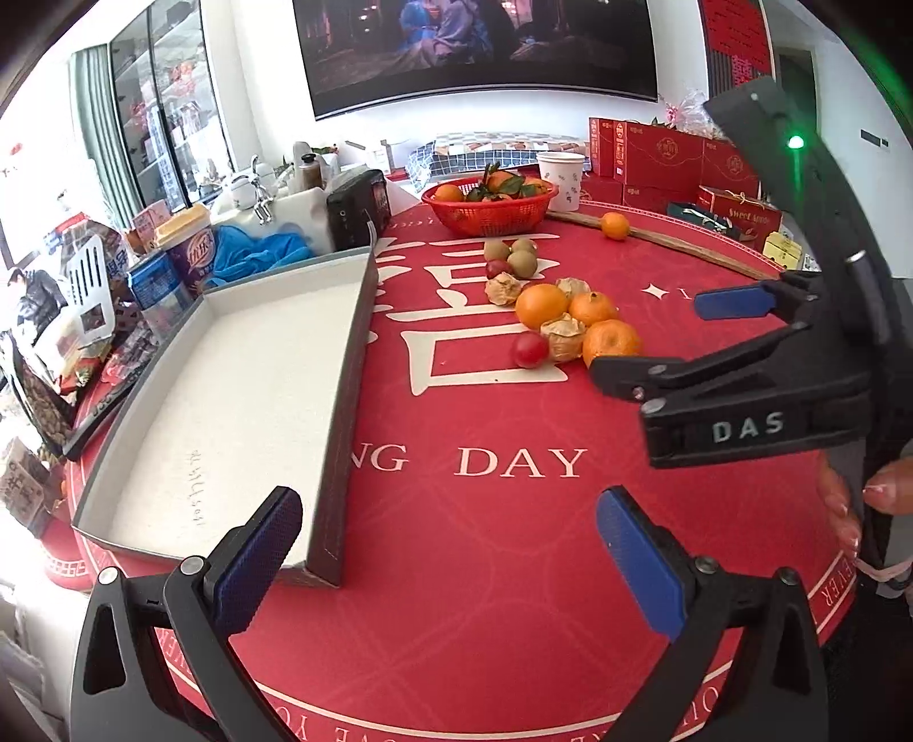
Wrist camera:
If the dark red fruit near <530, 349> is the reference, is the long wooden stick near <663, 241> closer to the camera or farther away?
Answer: farther
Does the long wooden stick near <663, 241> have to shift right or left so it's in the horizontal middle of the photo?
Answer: left
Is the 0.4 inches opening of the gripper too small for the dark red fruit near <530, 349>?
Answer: yep
